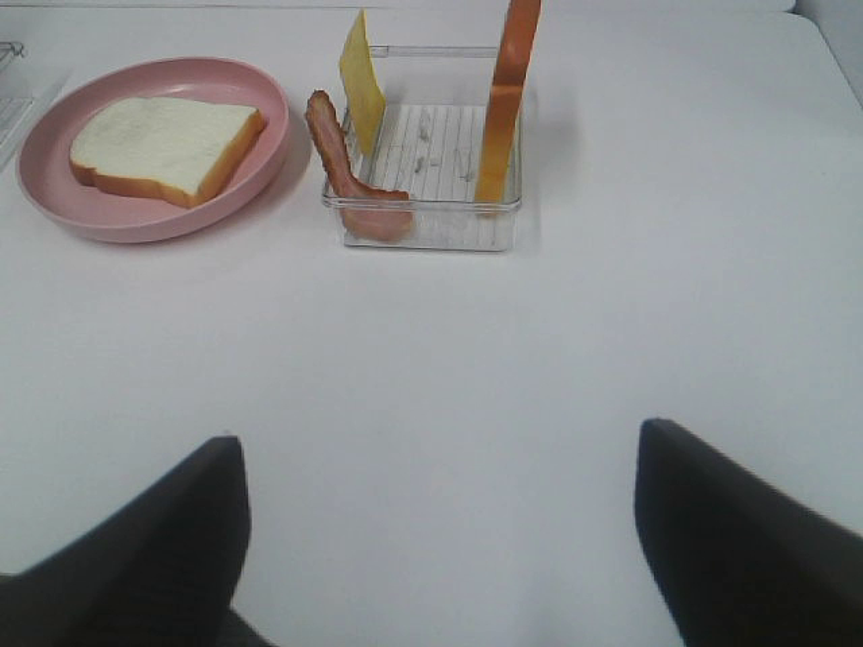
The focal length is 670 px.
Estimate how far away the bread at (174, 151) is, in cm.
51.8
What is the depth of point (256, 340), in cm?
43.1
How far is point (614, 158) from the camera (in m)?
0.532
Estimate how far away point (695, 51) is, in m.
0.622
